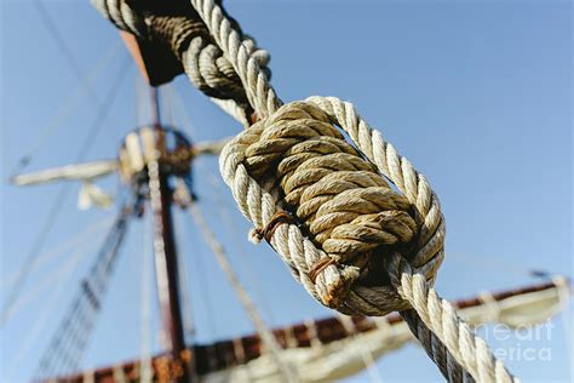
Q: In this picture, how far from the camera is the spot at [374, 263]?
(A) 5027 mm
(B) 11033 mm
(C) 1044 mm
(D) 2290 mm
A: C
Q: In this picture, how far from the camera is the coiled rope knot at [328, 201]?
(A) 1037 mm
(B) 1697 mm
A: A
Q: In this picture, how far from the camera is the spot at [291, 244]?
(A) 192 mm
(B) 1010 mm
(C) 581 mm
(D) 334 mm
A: B
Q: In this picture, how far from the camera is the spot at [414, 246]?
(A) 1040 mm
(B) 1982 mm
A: A
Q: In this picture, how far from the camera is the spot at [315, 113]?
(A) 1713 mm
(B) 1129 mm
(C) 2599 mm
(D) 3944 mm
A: B
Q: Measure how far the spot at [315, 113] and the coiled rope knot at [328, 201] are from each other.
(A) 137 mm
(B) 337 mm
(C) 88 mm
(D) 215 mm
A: A
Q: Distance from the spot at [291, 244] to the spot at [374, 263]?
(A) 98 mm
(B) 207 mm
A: A
